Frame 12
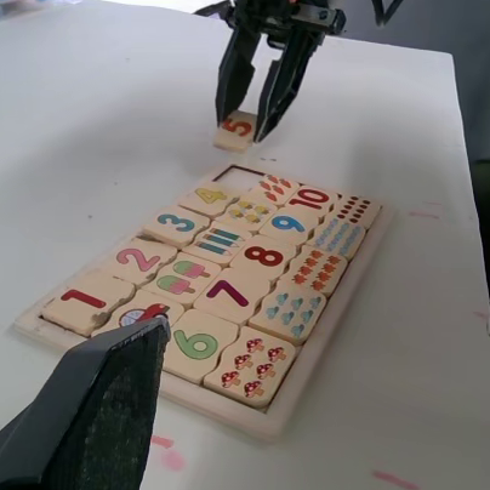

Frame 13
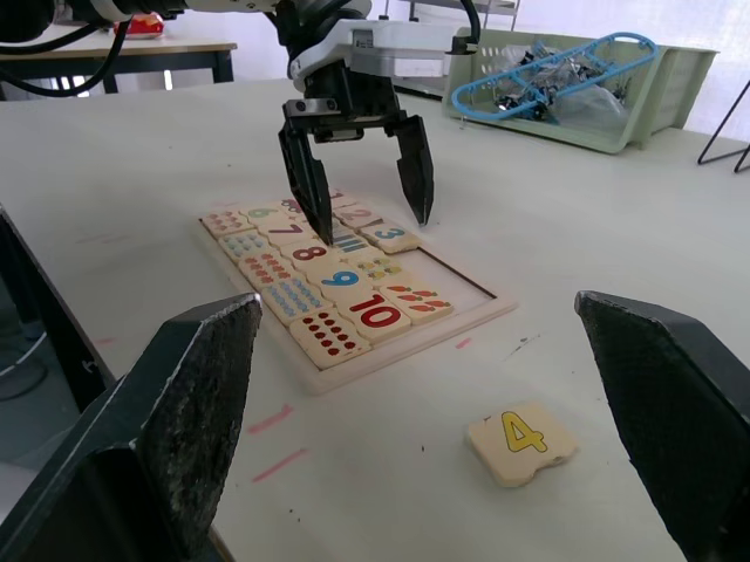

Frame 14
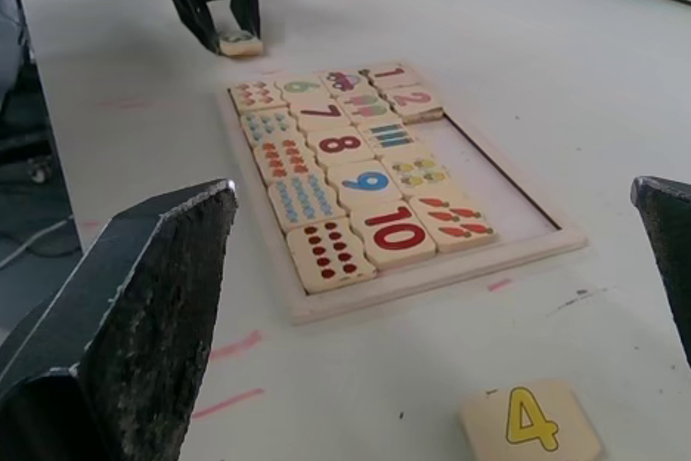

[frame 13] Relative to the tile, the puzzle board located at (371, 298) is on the left in the image.
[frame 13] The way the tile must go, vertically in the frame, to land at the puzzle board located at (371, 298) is up.
